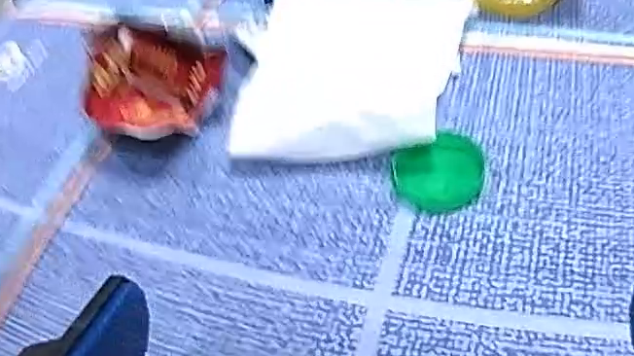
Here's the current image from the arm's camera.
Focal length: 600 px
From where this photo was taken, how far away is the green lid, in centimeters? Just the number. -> 24.0
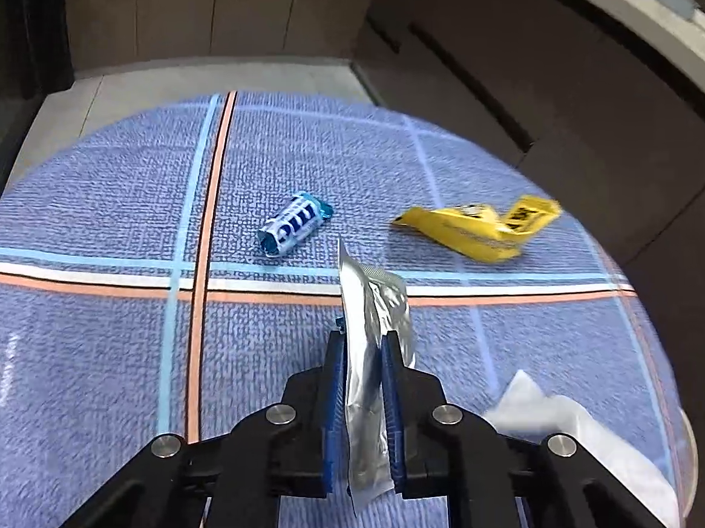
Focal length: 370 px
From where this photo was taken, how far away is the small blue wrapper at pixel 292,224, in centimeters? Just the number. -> 20.3
